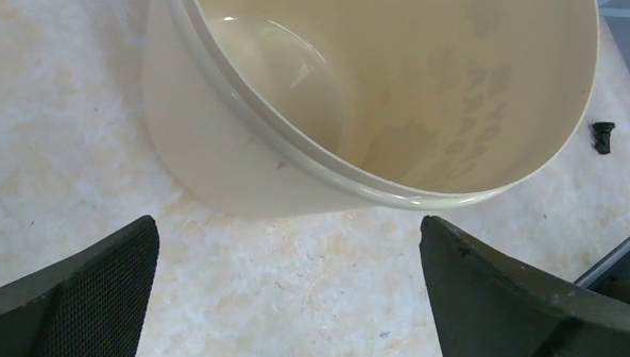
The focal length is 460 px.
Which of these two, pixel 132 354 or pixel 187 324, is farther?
pixel 187 324

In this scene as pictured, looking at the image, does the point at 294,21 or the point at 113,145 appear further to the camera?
the point at 294,21

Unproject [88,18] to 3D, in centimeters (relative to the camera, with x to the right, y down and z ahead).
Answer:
(-19.3, -13.6, 37.6)

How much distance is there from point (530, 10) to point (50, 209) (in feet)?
1.19

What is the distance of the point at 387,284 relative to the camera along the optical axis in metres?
0.46

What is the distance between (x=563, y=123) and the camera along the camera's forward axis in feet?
0.80

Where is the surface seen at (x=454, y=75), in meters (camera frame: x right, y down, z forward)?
(0.102, -0.075, 0.342)

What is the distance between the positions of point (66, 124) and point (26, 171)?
0.05 m

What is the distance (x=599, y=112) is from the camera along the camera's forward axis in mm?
646

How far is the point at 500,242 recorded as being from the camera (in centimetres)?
52.8

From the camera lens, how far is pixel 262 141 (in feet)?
0.59

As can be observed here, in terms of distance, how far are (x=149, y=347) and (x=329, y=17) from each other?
0.32 m

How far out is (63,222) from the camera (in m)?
0.34

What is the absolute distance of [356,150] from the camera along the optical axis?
444 millimetres

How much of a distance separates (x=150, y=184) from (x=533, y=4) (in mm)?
307

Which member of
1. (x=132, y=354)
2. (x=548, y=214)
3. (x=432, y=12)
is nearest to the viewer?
(x=132, y=354)

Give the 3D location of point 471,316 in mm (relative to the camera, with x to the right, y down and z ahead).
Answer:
(36, 32, 110)

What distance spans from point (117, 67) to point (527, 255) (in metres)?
0.48

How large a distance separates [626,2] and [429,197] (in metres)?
0.68

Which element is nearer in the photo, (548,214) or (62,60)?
(62,60)

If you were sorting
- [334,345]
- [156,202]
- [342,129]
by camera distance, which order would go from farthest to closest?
[342,129], [334,345], [156,202]

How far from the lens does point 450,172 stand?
0.28 metres

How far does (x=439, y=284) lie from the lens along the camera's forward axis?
13.2 cm
